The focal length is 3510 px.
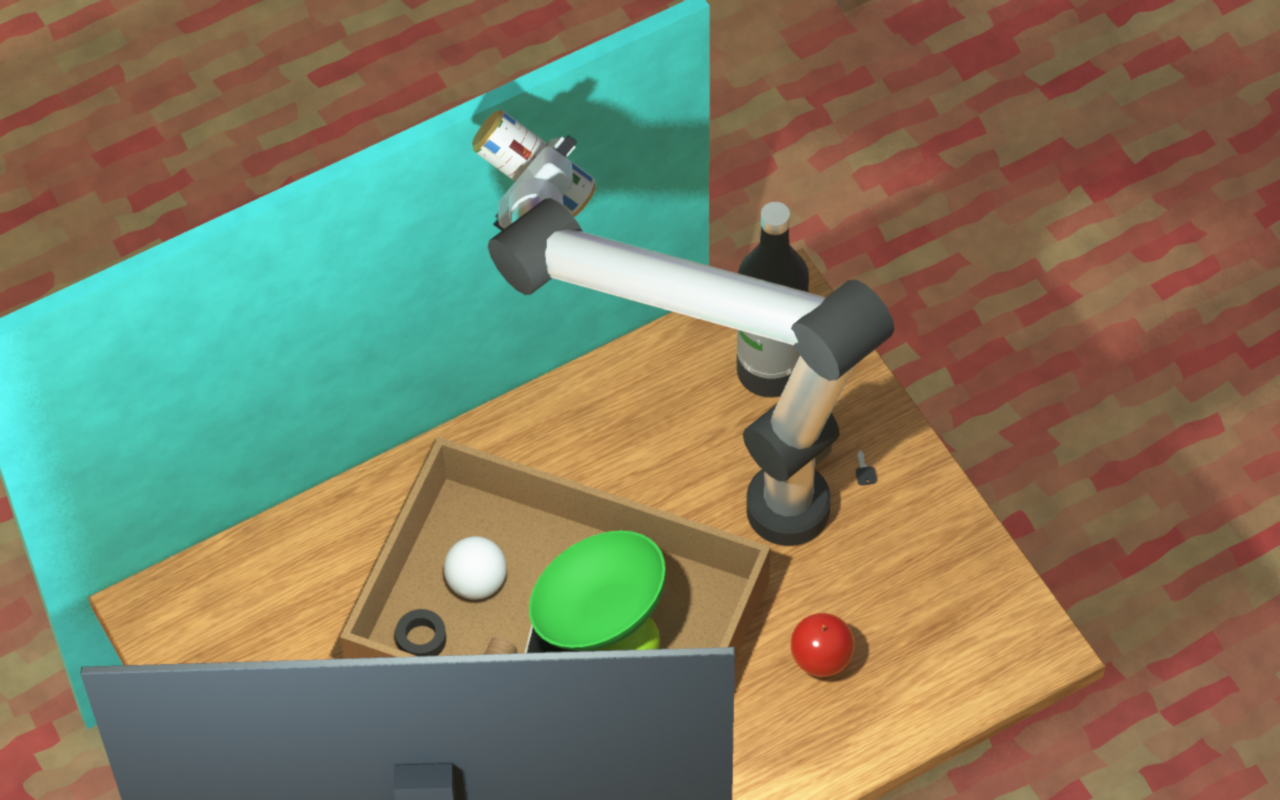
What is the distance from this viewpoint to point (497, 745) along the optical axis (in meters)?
3.313

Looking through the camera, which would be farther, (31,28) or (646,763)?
(31,28)

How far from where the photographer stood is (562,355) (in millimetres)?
4358

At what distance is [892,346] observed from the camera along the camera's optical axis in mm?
4745

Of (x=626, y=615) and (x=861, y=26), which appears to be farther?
(x=861, y=26)

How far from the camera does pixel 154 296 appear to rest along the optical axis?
380.7cm

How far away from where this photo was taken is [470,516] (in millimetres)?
3803

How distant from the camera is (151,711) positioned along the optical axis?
3.235 metres

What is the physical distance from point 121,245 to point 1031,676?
5.555 feet

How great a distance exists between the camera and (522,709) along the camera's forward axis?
325.1cm

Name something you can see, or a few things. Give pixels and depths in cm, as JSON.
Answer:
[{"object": "bowl", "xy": [598, 591], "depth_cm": 368.7}, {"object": "key", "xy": [865, 472], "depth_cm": 382.4}]

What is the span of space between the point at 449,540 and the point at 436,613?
0.090m

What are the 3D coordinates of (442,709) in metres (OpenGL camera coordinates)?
(-0.183, -0.286, -3.247)

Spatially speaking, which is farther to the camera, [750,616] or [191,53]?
[191,53]

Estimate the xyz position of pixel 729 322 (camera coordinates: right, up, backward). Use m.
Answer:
(0.088, 0.076, -3.444)

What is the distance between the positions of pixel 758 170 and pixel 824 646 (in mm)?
1379

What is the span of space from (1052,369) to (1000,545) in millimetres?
979

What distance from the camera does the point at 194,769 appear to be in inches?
131.50
